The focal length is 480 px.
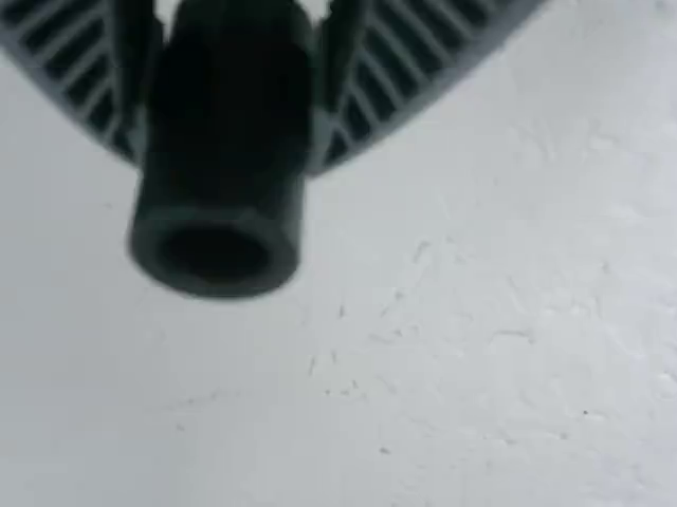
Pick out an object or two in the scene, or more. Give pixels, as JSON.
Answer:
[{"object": "black sleeve", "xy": [220, 180]}]

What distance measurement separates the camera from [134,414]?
0.247 m
